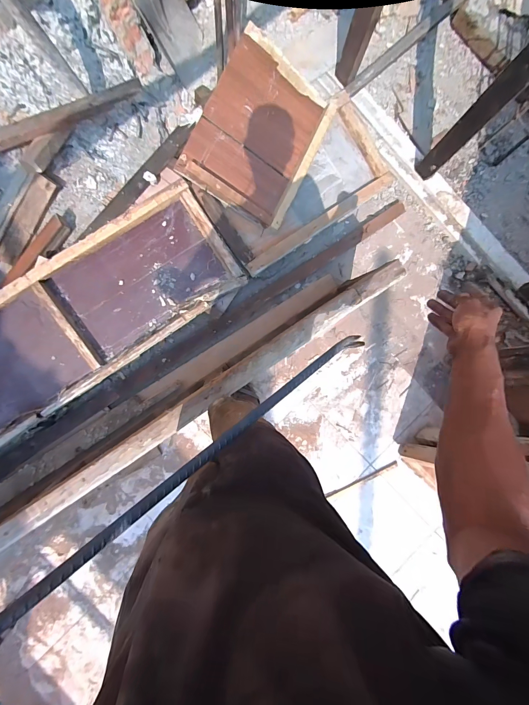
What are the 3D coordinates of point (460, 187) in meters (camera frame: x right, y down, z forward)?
(0.809, -0.680, 1.281)

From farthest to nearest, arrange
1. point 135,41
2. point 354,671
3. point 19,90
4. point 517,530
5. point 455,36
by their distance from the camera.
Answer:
point 455,36 → point 135,41 → point 19,90 → point 517,530 → point 354,671

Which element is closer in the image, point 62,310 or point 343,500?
point 62,310

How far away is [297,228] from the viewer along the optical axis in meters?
1.172

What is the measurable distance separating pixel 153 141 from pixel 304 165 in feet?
1.927

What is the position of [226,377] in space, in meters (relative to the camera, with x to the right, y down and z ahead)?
(-0.102, 0.066, 0.838)

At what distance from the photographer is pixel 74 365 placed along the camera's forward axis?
1127mm

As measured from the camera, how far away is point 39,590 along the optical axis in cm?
36.2

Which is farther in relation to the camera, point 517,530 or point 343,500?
point 343,500

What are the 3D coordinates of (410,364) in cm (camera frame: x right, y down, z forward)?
(61.8, 5.0, 131.5)

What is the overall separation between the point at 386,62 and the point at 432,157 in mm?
457

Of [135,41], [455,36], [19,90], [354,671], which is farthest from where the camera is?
[455,36]

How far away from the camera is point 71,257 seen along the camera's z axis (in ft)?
3.385

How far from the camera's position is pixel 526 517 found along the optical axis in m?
0.303

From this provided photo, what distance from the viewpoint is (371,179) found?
4.021 ft

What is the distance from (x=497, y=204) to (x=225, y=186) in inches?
45.13

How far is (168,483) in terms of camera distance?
1.508 feet

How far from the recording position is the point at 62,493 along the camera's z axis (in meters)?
0.796

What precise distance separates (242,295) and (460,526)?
1042 millimetres

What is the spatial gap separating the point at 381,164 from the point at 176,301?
960 mm

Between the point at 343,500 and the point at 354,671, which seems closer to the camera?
the point at 354,671

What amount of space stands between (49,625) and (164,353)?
1.139 meters

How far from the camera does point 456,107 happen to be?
1.245 metres
